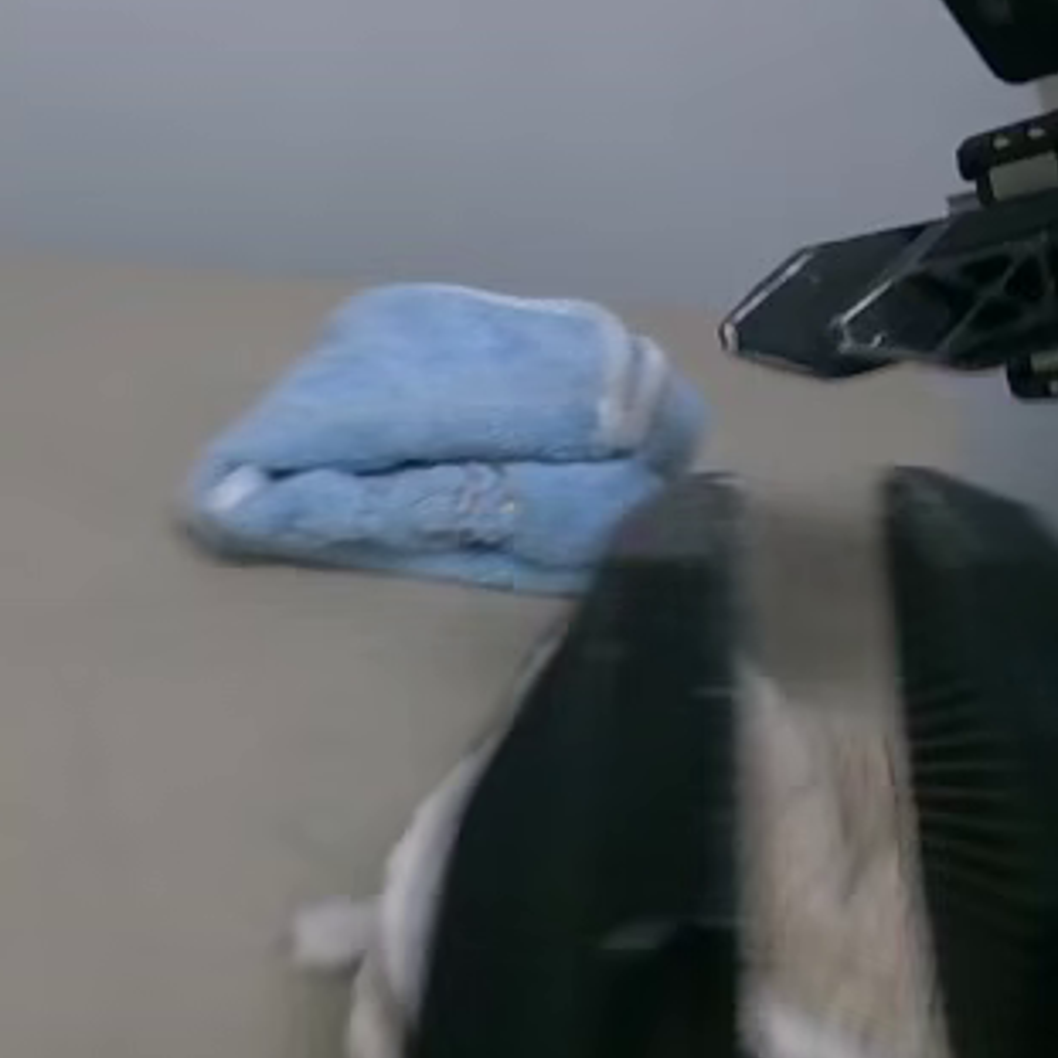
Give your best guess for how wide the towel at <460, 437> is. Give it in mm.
150mm
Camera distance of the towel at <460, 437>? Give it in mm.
428mm
